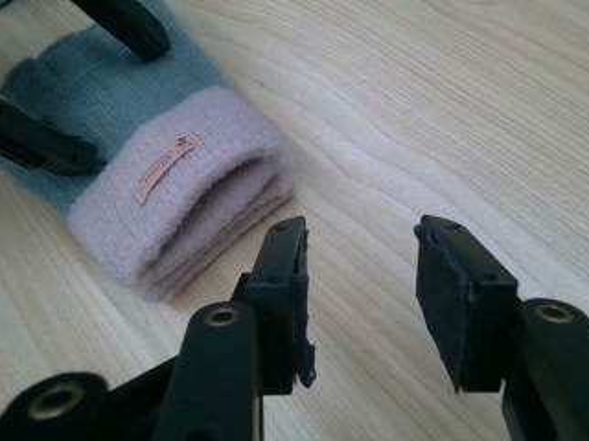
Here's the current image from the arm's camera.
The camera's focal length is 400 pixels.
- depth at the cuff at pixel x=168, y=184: 5.8 in
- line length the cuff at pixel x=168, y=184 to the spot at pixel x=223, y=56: 4.2 in
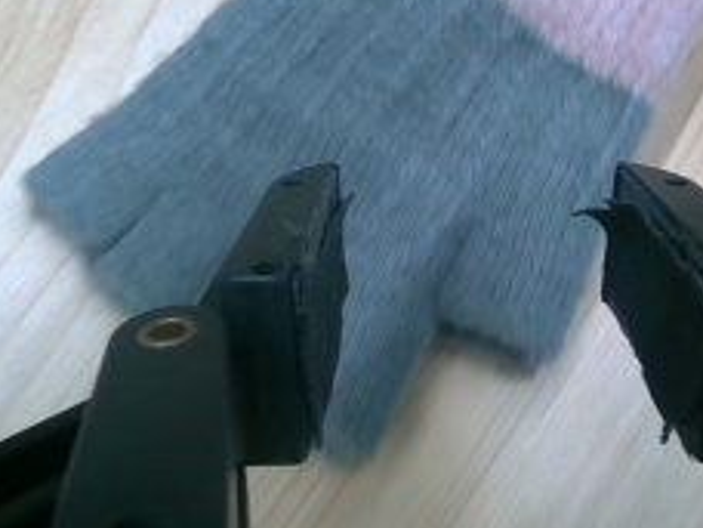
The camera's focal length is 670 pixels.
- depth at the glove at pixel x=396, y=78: 6.3 in
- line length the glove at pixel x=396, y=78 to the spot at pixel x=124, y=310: 3.3 in
